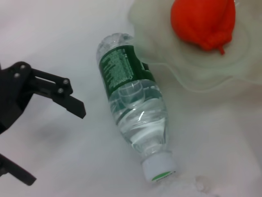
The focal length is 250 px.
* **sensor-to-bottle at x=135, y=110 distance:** 24.0 centimetres
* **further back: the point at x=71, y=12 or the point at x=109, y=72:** the point at x=71, y=12
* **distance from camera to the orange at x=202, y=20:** 29.0 centimetres
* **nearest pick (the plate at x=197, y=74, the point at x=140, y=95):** the point at x=140, y=95
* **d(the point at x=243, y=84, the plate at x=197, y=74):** 5.3 centimetres
